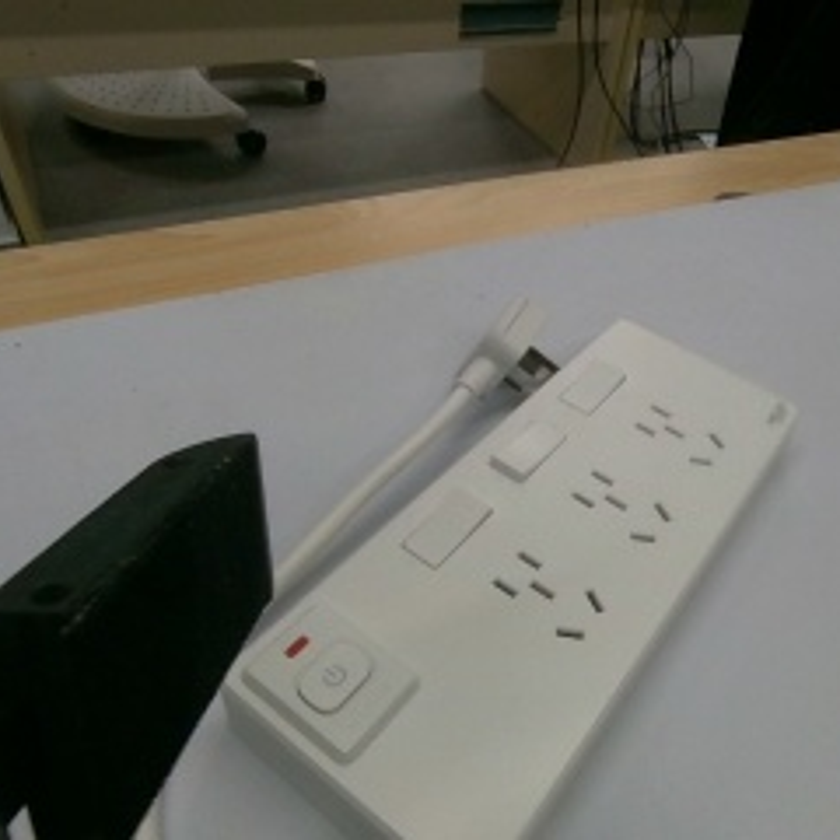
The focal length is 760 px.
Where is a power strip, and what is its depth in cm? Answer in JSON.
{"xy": [425, 691], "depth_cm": 20.0}
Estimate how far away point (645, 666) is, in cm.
23.4
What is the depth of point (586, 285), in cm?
38.6
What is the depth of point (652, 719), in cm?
22.7
